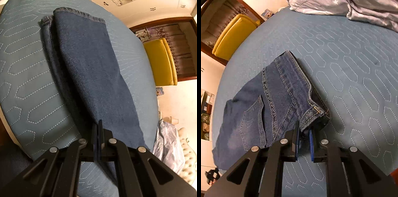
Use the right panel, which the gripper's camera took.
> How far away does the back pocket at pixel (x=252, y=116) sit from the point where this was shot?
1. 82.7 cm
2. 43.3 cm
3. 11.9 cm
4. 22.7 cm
4. 22.7 cm
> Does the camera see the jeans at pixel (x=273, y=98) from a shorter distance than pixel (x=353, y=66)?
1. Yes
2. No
2. No
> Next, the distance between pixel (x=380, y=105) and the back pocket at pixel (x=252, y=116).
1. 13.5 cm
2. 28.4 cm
2. 28.4 cm
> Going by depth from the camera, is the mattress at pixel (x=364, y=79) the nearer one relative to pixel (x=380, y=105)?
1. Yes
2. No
2. No
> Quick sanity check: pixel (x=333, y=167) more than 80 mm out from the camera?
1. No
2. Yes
1. No
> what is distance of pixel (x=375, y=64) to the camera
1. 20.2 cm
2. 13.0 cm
2. 13.0 cm
